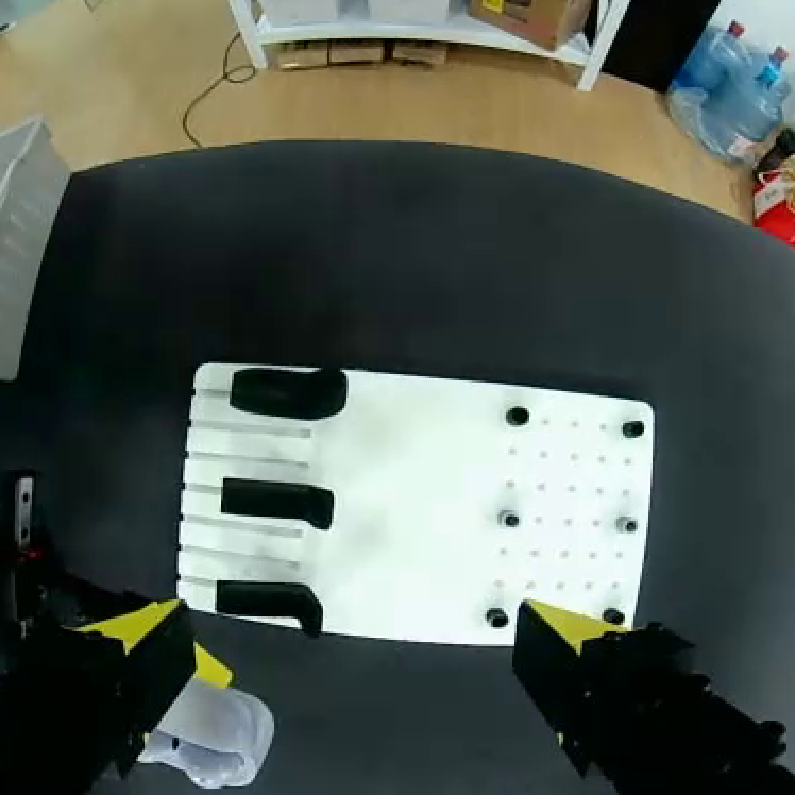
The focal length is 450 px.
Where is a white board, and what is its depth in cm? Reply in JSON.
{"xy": [421, 460], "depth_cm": 25.8}
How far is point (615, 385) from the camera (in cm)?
25.9
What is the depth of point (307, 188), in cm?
28.2
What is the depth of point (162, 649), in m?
0.081
